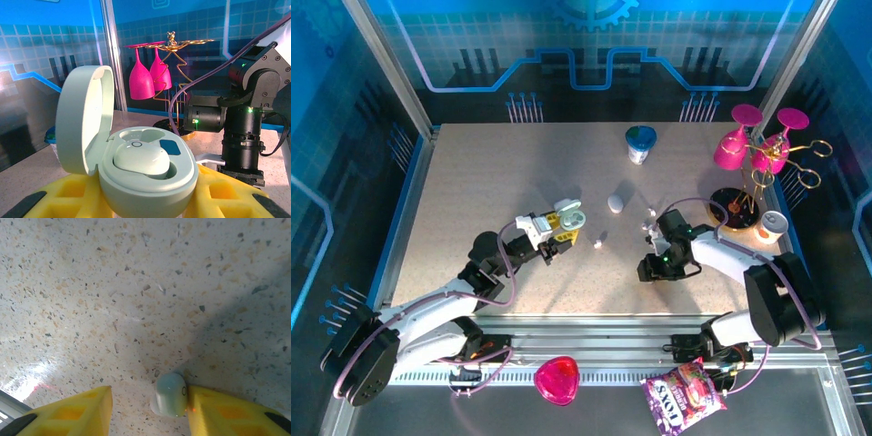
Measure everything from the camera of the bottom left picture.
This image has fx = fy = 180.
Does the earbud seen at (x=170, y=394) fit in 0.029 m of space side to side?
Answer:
yes
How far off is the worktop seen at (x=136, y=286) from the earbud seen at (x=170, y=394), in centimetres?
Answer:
around 5 cm
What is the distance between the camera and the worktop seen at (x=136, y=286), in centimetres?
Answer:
around 8 cm
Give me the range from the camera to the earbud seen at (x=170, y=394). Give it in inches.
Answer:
around 3 in
